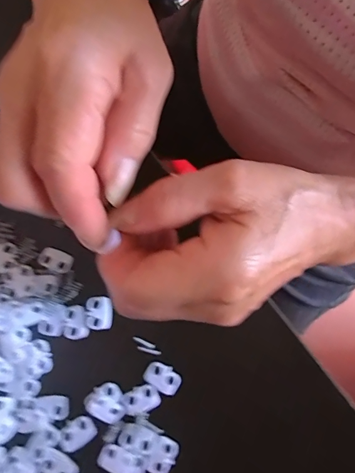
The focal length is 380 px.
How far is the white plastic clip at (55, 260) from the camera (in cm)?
23.8
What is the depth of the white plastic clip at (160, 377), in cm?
22.4
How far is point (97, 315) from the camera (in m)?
0.229
